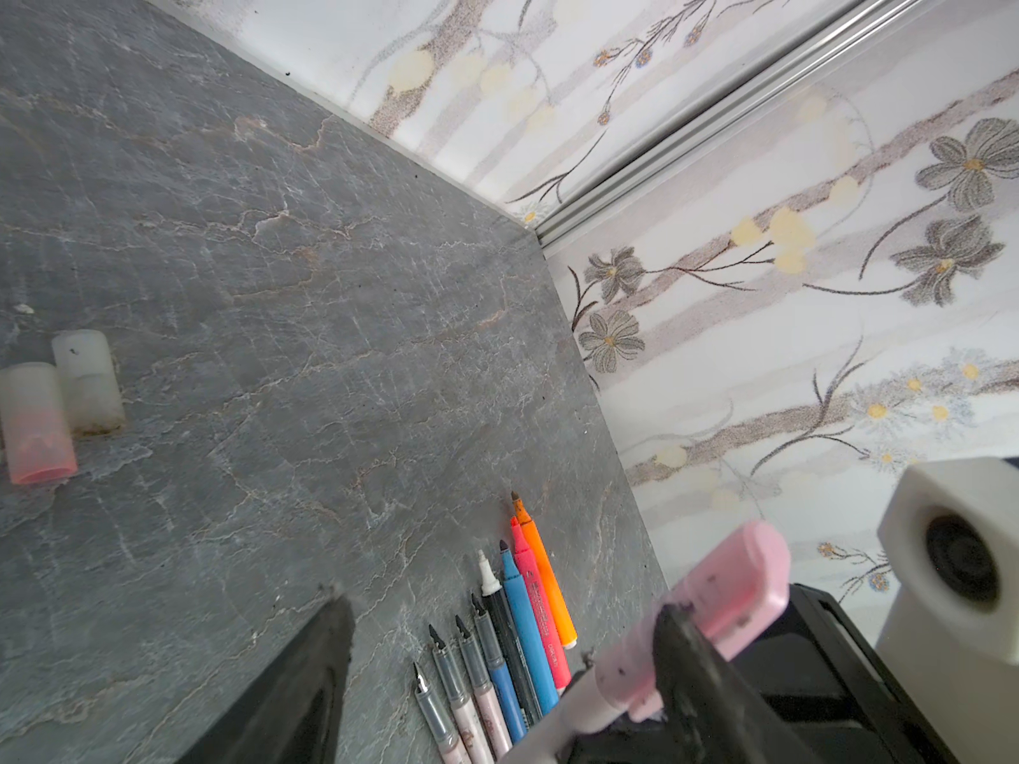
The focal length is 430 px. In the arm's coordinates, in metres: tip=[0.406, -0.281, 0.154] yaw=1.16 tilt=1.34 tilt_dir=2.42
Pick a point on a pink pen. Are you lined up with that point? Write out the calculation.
Pink pen: pixel (590, 702)
Where the gripper would land if it went straight down: (499, 624)
Offset right in the picture ≈ 0.038 m
Offset up in the picture ≈ -0.011 m
Picture right, in the arm's axes = (cos(yaw), sin(yaw)) = (cos(1.16), sin(1.16)) = (0.399, 0.917)
Picture up, in the arm's axes = (-sin(yaw), cos(yaw)) = (-0.917, 0.399)
Move = offset right * picture right + offset up * picture up = 0.038 * (0.399, 0.917) + (-0.011) * (-0.917, 0.399) = (0.025, 0.030) m
Target = tip + move = (0.406, -0.281) + (0.025, 0.030) = (0.431, -0.251) m
Length of the move = sqrt(0.025^2 + 0.030^2) = 0.039 m
Lined up (within 0.02 m)? 0.039 >= 0.02, so no
